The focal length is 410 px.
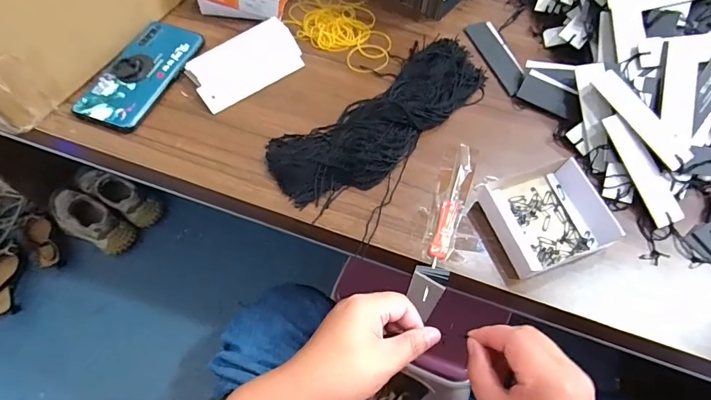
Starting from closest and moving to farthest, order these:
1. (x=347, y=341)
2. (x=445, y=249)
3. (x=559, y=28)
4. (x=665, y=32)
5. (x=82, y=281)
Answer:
(x=347, y=341) → (x=445, y=249) → (x=665, y=32) → (x=559, y=28) → (x=82, y=281)

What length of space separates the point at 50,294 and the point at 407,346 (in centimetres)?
120.5

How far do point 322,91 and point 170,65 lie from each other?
0.178 metres

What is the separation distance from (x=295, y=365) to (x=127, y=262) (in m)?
1.093

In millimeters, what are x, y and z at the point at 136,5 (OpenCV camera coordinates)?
(-255, -227, 509)

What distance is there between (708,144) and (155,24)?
661mm

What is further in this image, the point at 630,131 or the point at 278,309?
the point at 278,309

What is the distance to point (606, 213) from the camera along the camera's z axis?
15.25 inches

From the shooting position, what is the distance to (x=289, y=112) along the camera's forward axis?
0.478 m

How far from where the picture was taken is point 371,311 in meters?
0.297

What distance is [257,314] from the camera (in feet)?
1.728

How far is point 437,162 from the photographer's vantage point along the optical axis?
1.457 ft

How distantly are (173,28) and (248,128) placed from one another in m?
0.188

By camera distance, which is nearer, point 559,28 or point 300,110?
point 300,110

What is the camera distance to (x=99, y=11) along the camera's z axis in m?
0.473

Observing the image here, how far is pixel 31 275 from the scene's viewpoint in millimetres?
1134

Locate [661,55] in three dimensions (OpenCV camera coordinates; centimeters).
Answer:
(34.3, -16.1, 44.7)

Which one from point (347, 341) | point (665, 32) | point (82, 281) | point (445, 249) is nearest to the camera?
point (347, 341)

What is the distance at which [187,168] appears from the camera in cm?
44.1

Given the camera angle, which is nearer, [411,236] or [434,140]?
[411,236]

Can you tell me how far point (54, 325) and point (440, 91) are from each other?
3.919 feet

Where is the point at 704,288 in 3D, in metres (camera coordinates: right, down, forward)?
(0.361, 0.092, 0.397)

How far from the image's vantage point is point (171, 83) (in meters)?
0.494
